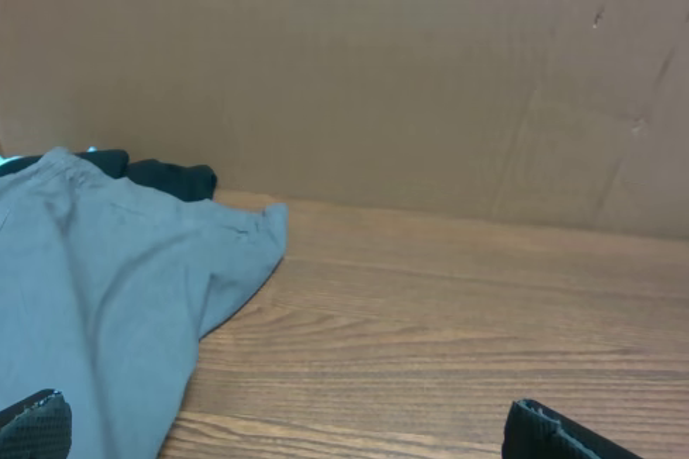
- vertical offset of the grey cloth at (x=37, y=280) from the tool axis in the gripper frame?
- 8.0 centimeters down
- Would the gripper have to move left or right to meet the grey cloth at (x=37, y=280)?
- left
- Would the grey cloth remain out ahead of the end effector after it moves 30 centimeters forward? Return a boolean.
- false
